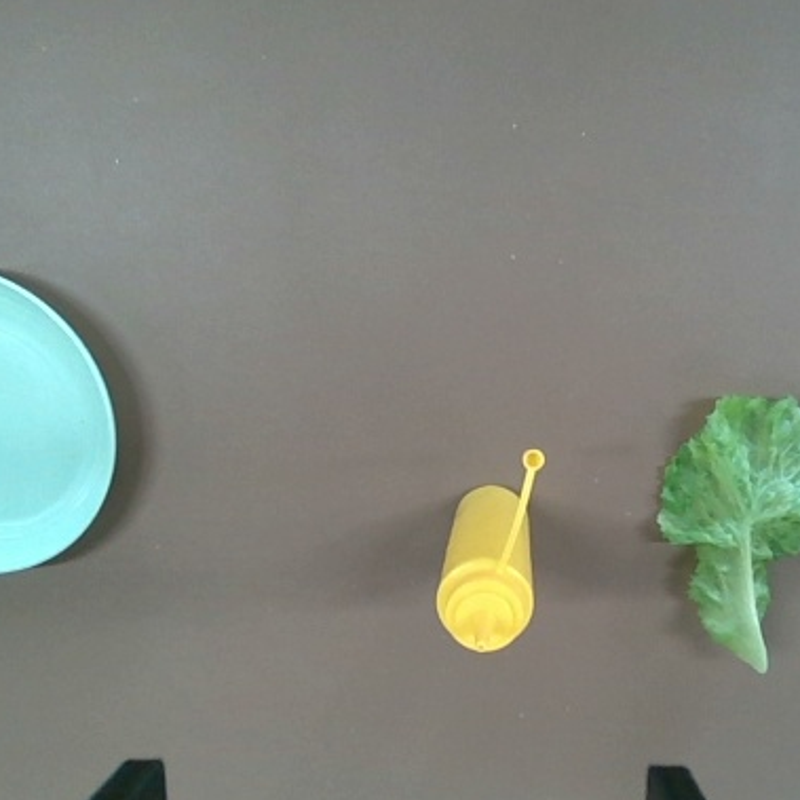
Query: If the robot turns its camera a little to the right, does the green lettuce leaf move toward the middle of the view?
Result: Yes
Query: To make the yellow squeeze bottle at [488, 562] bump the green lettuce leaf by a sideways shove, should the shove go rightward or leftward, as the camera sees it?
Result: Rightward
